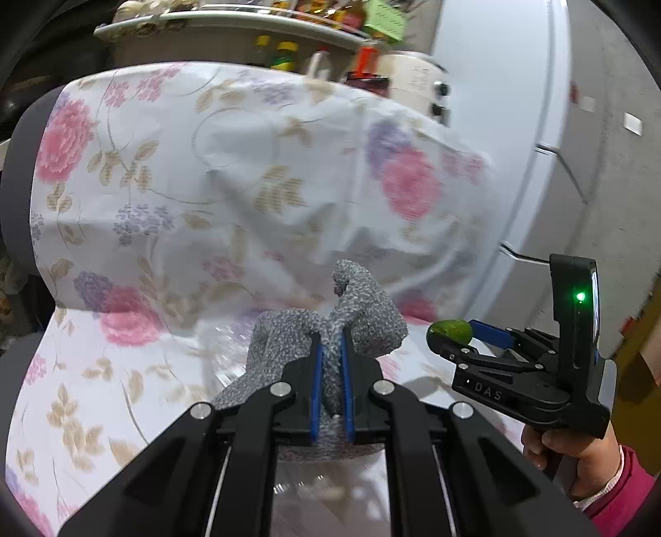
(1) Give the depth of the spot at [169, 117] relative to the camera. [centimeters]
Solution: 19
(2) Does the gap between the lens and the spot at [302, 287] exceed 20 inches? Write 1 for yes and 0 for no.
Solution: 0
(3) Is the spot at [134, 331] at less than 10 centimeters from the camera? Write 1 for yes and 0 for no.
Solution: 0
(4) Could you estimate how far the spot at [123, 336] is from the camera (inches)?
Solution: 10
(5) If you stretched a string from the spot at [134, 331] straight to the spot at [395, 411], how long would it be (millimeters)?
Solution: 356
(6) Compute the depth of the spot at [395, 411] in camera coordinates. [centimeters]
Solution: 6
